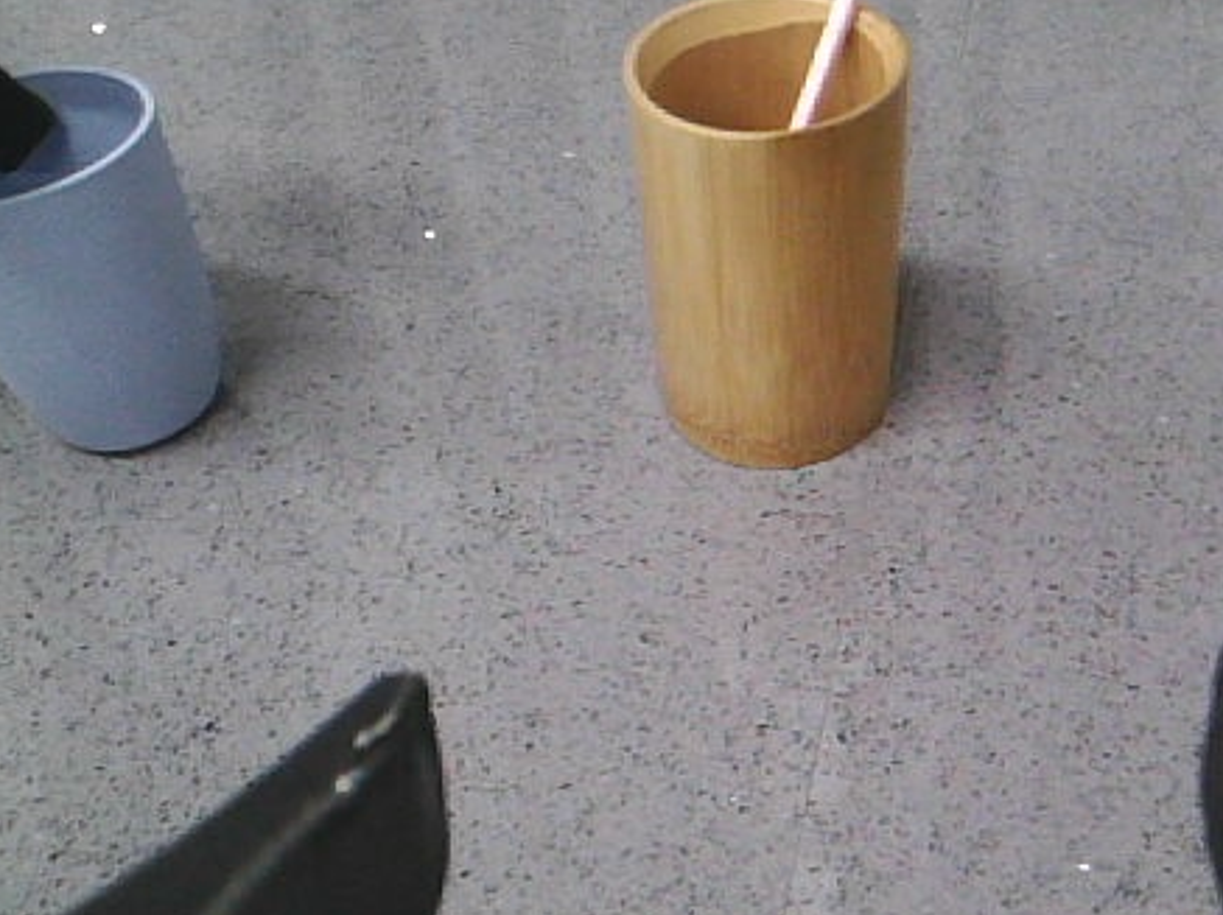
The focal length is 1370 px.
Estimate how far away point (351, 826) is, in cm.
9.4
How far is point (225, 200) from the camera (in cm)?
55.6
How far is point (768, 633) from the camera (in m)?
0.400
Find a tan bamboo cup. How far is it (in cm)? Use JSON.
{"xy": [771, 222], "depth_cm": 37.5}
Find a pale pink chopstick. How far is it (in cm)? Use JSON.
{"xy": [818, 60], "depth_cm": 40.9}
